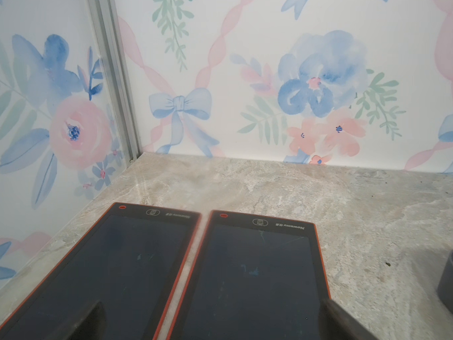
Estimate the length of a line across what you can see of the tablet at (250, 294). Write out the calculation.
Actual span ≈ 14.4 cm
Opposite edges: (183, 294), (329, 294)
Span in pixels = 329 - 183 = 146 px
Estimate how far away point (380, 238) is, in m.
0.28
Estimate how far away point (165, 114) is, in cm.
50.9
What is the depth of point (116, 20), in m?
0.44
